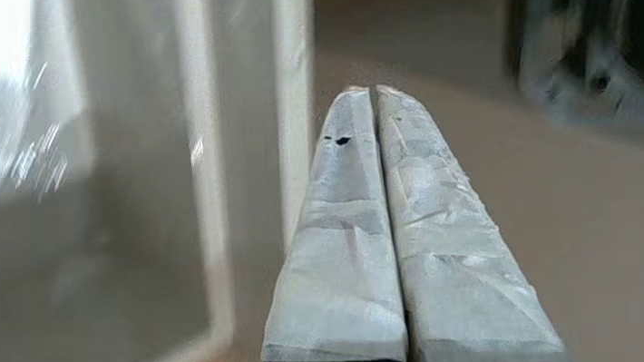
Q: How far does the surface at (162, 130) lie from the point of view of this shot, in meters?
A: 0.381 meters
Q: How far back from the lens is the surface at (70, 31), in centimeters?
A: 40.4 centimeters
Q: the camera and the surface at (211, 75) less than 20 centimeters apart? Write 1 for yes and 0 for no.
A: 0
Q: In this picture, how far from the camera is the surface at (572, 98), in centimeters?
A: 30.1 centimeters
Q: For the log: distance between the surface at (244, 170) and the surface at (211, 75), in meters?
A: 0.057 meters
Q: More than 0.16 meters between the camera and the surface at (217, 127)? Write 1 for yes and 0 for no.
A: 1
